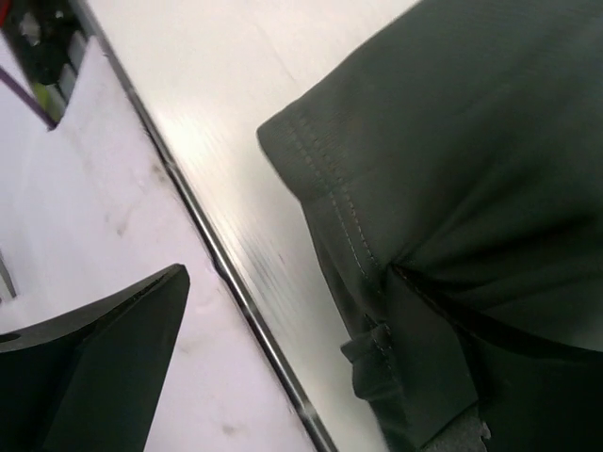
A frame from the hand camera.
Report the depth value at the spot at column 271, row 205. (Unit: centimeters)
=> roughly 17.9 cm
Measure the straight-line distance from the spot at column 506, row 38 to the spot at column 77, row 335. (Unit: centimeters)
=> roughly 13.2 cm
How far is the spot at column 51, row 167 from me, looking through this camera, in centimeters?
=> roughly 31.5 cm
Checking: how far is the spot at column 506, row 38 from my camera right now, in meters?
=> roughly 0.102 m
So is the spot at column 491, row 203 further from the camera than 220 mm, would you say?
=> no
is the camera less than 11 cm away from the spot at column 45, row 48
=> no
